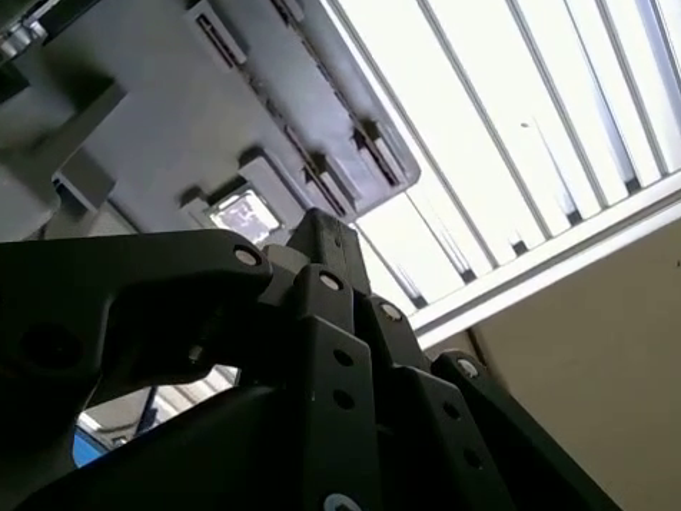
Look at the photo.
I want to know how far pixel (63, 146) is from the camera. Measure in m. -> 0.231 m
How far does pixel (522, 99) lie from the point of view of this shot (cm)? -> 34.3 cm
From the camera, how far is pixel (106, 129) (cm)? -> 32.2 cm
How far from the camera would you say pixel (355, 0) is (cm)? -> 30.4 cm
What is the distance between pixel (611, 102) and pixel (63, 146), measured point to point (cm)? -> 30.5 cm
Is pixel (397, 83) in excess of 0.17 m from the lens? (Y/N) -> Y
